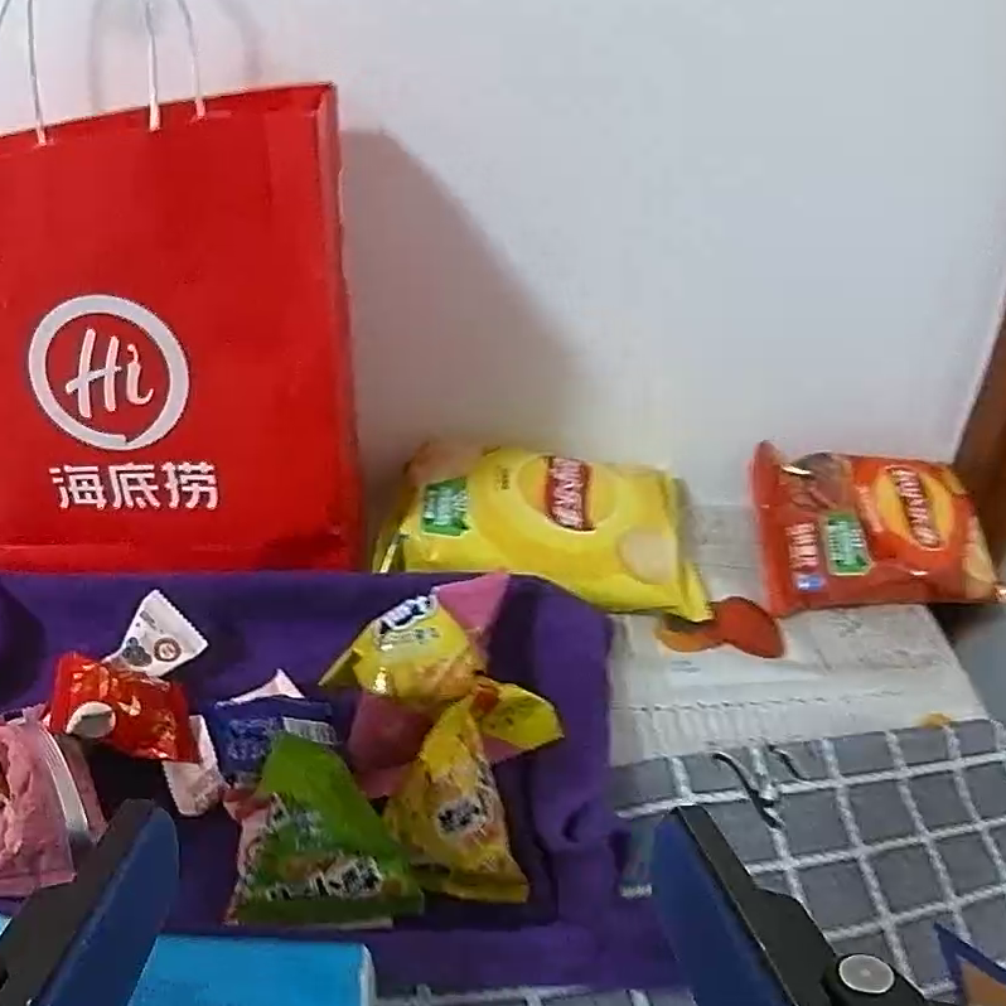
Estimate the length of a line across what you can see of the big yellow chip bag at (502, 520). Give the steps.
True span ≈ 17.4 cm
Endpoints: (397, 505), (690, 549)
Span in pixels = √((690 - 397)² + (549 - 505)²) = 296 px
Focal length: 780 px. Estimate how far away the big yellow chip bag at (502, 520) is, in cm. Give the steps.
Distance from the camera = focal length · true span / span in pixels = 780 · 17.4 / 296 = 45.9 cm
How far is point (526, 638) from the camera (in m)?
0.388
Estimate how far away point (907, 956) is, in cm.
27.1
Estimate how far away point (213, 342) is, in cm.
32.6
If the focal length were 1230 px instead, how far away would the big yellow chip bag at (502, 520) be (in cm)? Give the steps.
Distance from the camera = focal length · true span / span in pixels = 1230 · 17.4 / 296 = 72.3 cm
